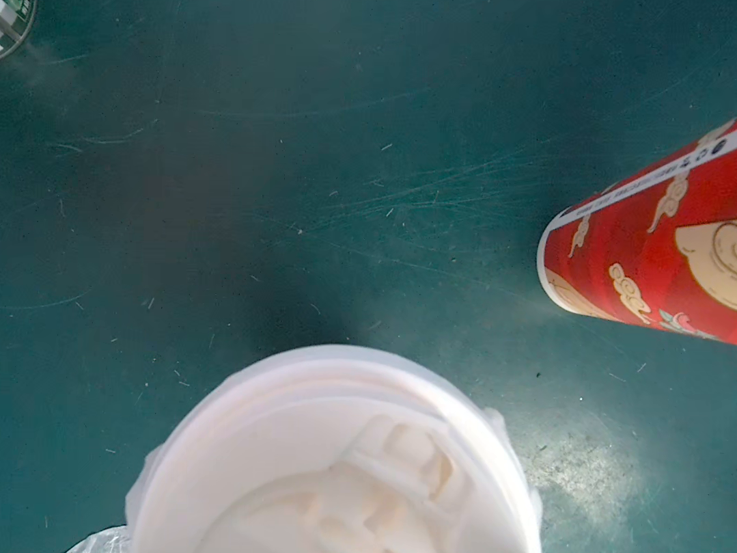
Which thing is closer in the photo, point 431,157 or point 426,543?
point 426,543

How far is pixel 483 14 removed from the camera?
0.887ft

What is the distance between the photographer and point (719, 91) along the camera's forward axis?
28.2cm

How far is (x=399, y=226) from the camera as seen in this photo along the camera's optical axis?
0.266 metres

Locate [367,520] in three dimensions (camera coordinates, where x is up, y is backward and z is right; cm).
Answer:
(-4.1, -7.9, 0.0)

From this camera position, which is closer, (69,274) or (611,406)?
(69,274)

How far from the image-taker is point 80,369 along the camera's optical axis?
250 mm

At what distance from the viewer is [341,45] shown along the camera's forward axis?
0.865 ft

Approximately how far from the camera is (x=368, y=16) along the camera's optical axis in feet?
0.870

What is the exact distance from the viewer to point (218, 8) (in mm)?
258

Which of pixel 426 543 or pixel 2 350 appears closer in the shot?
pixel 426 543

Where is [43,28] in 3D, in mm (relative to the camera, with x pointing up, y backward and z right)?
(128, -250, -181)

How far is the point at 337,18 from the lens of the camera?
0.264 m

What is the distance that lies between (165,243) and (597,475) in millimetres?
282

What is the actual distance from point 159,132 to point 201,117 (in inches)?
0.98

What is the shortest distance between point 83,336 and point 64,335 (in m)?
0.011

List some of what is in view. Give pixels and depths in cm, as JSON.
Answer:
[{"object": "lid", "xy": [308, 480], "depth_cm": 8.0}]

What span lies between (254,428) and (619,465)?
270 mm
